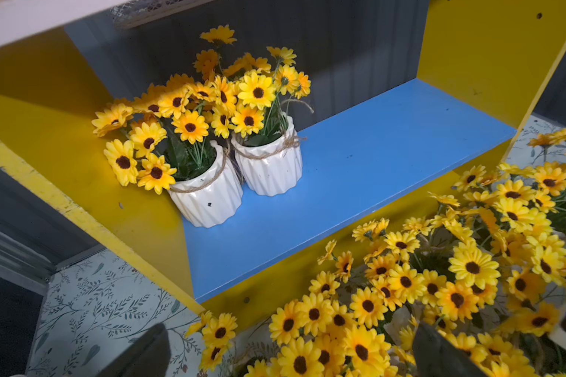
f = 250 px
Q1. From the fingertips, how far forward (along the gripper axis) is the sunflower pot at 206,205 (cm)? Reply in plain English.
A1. Measured along the approach axis, the fingertips are short of the sunflower pot at 206,205 by 21.5 centimeters.

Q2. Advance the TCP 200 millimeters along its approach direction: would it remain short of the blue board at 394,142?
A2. Yes

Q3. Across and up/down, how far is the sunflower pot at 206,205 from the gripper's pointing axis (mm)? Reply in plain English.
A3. Aligning the claw with the sunflower pot at 206,205 in the gripper's frame takes 105 millimeters left and 68 millimeters down.

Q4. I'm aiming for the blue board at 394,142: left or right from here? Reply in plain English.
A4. To line up with the blue board at 394,142, the gripper must shift right.

